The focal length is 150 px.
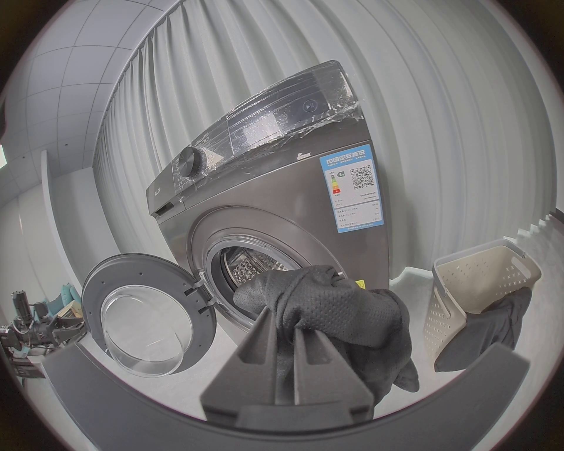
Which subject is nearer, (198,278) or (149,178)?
(198,278)

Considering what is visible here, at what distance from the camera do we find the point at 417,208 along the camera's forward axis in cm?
63.5

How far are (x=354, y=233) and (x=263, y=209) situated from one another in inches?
5.92

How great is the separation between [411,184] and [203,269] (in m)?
0.976

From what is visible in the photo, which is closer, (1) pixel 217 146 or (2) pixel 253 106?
(2) pixel 253 106

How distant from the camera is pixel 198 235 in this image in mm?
364

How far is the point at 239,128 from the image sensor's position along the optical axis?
0.693 ft

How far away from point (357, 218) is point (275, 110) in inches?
7.67

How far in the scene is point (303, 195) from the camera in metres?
0.221

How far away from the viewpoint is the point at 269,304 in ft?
0.245

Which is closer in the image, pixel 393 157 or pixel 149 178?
pixel 393 157

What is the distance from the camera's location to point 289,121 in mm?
180

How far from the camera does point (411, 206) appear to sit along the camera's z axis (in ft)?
2.156

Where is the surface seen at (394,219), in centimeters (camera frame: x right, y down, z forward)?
(54.5, -2.6, 64.9)

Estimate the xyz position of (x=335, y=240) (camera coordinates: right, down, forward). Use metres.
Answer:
(0.083, 0.024, 0.231)

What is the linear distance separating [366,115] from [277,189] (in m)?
0.651

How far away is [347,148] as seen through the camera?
17.7 cm
